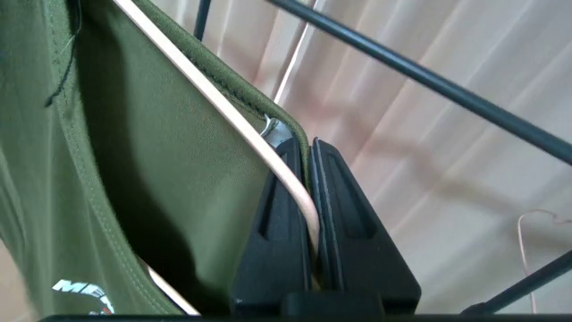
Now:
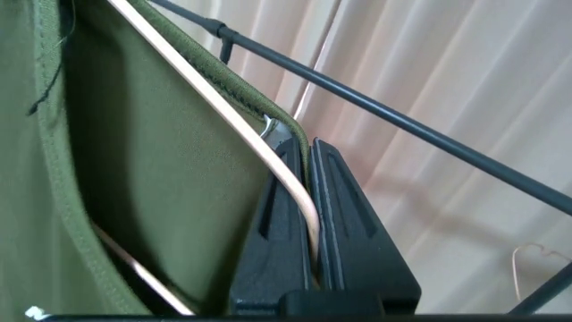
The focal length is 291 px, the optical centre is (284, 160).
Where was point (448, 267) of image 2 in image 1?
[447, 232]
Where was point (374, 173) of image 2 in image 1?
[373, 133]
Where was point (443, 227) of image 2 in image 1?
[446, 192]
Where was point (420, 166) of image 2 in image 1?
[426, 127]
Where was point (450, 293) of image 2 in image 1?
[447, 257]
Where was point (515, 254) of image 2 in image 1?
[520, 220]
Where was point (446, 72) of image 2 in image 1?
[466, 17]
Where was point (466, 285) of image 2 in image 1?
[464, 250]
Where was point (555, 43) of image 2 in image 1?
out of view
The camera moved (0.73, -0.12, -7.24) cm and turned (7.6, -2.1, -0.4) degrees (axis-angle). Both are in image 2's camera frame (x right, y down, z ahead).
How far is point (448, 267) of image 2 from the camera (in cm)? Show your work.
Match in image 1: (447, 232)
Lens distortion: small
Corrected for the turn = (447, 232) rotated by (-7.6, 2.1, 0.4) degrees = (468, 278)
Disparity in x = 468 - 448 = 20 px
Pixels from centre = 468 - 284 = 184 px
Depth = (focal length · move right - pixels from centre · move ahead) / disparity = (291 · 0.73 - 184 · (-7.24)) / 20 = (212.43 - (-1332.16)) / 20 = 1544.59 / 20 = 77.2 cm
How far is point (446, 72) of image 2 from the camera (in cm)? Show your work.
Match in image 1: (466, 17)
Lens distortion: small
Corrected for the turn = (466, 17) rotated by (-7.6, 2.1, 0.4) degrees = (472, 61)
Disparity in x = 472 - 446 = 26 px
Pixels from centre = 472 - 284 = 188 px
Depth = (focal length · move right - pixels from centre · move ahead) / disparity = (291 · 0.73 - 188 · (-7.24)) / 26 = (212.43 - (-1361.12)) / 26 = 1573.55 / 26 = 60.5 cm
